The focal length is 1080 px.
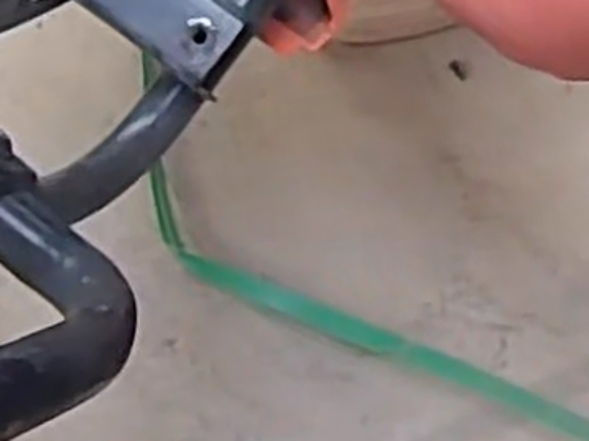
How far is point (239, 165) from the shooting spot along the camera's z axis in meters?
0.633

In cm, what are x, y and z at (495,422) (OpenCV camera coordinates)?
(11.3, 11.3, 59.6)

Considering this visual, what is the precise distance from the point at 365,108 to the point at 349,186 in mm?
48

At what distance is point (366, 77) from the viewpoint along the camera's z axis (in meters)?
0.641

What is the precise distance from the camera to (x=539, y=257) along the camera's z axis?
61.3cm

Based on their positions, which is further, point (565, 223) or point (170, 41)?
point (565, 223)

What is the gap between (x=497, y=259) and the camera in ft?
2.016

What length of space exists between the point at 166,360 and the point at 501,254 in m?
0.203

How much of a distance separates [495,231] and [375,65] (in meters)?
0.122

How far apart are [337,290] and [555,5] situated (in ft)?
1.064

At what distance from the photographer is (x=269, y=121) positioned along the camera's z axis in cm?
63.8

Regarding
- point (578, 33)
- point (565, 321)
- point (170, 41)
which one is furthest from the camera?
point (565, 321)

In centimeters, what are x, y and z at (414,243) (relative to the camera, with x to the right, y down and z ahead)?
(6.9, 1.3, 62.0)

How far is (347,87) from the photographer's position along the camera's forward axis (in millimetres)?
641

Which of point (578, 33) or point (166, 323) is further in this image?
point (166, 323)

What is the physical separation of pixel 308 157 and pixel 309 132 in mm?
15

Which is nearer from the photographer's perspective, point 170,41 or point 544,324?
point 170,41

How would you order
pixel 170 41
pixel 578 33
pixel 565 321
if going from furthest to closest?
pixel 565 321, pixel 170 41, pixel 578 33

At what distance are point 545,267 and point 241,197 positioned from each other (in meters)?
0.180

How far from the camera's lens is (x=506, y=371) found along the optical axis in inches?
23.49

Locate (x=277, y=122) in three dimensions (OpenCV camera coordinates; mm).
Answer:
(-10, -57, 638)

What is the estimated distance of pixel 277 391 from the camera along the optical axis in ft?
1.997

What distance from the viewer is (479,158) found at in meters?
0.630
